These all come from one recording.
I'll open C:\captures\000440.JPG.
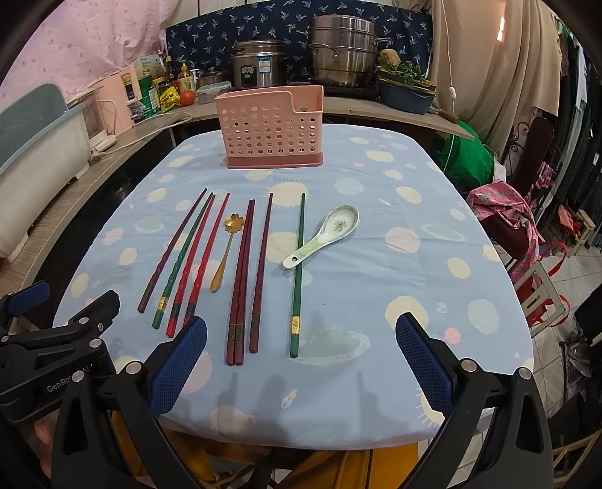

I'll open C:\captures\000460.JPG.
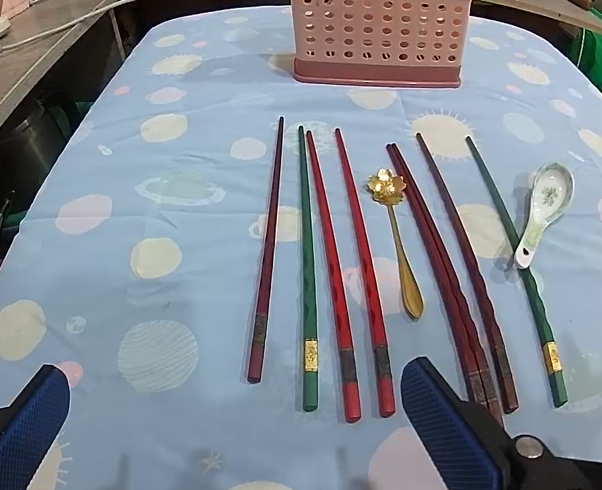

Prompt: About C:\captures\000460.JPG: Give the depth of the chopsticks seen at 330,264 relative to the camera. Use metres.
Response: 0.255 m.

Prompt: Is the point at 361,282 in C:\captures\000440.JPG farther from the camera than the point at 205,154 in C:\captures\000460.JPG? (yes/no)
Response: No.

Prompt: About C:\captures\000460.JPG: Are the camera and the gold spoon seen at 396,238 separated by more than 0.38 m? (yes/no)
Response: No.

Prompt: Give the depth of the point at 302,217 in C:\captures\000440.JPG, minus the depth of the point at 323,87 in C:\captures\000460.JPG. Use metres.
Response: -0.085 m.

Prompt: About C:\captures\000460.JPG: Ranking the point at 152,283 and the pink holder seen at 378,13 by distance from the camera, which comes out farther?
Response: The pink holder seen at 378,13.

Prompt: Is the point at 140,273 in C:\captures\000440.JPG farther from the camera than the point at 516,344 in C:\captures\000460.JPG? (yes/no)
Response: Yes.

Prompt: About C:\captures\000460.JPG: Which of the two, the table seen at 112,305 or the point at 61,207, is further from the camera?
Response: The point at 61,207.

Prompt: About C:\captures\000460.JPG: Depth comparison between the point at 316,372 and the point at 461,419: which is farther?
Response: The point at 316,372.

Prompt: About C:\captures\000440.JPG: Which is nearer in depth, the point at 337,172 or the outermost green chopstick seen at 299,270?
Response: The outermost green chopstick seen at 299,270.

